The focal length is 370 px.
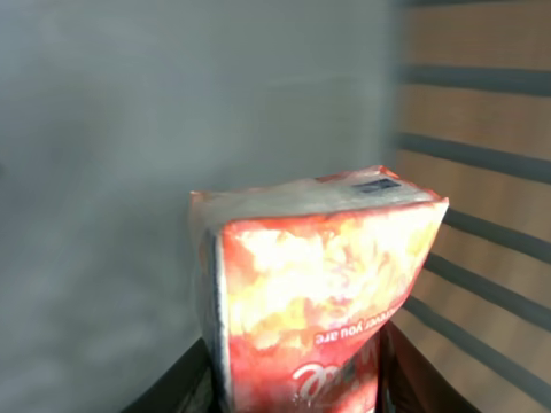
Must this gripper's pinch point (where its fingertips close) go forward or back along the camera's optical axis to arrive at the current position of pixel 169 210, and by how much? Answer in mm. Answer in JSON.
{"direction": "forward", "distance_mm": 72}

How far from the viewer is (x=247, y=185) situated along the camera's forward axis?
18.2 centimetres

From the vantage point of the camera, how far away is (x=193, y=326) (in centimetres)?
19.4

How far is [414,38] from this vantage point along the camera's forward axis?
0.602 feet

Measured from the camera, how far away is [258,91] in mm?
170

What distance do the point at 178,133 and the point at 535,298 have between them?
0.18m

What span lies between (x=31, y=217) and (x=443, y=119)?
7.27 inches

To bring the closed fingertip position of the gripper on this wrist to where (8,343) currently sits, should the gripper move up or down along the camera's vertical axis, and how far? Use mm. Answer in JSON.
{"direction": "down", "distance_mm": 19}

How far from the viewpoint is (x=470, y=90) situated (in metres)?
0.17

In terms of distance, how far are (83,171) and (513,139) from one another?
0.18m

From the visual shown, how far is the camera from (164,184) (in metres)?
0.16

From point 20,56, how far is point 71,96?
1.7cm

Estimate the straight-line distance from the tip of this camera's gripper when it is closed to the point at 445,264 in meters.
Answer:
0.14

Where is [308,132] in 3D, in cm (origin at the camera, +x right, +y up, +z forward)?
(1.7, 3.8, 19.3)

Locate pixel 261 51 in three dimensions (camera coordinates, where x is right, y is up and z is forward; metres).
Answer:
(-0.006, 0.068, 0.165)

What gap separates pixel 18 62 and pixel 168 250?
88mm

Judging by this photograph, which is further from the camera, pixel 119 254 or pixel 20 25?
pixel 119 254

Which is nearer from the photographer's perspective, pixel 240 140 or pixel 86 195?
pixel 86 195

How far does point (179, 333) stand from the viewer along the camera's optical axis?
19.1 cm

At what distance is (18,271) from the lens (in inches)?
5.68

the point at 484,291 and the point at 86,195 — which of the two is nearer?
the point at 86,195

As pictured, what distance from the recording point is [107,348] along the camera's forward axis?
0.17 meters

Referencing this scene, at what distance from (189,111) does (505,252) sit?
0.16m

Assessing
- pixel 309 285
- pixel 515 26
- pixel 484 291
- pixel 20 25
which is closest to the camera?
pixel 309 285

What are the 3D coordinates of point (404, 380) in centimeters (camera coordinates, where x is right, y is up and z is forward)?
(2.3, -3.1, 6.3)

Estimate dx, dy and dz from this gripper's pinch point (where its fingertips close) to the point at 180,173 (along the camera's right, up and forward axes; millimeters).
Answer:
(-47, 48, 69)

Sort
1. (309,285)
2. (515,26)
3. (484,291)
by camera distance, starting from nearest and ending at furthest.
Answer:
(309,285) → (515,26) → (484,291)
